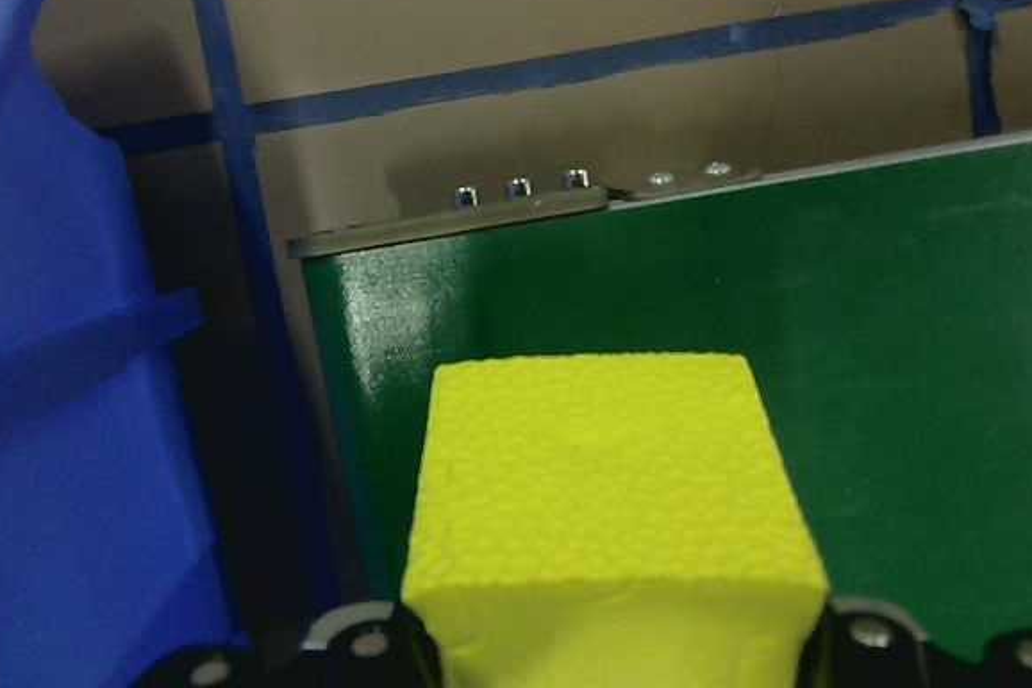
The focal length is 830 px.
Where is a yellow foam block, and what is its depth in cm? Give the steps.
Pixel: (611, 536)
Opposite edges: (415, 520), (802, 520)
Span in pixels = 802 - 415 = 387 px
Physical span: about 5.7 cm
Distance = focal length * physical span / span in pixels = 830 * 5.7 / 387 = 12.2 cm
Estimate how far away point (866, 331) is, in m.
0.207
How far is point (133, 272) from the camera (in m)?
0.249
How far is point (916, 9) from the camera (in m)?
0.265
